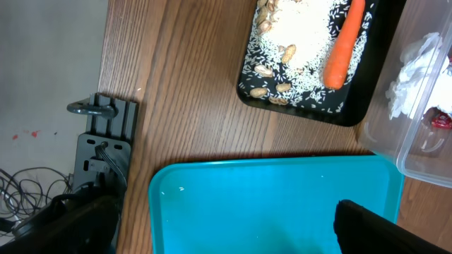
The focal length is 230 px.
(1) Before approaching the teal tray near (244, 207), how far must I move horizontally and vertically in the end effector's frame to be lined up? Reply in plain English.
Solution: It's 2.8 centimetres right and 21.1 centimetres down in the gripper's frame.
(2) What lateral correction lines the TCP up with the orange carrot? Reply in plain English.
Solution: Close to 14.9 centimetres right.
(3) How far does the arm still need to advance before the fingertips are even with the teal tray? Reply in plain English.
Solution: Around 21.0 centimetres forward.
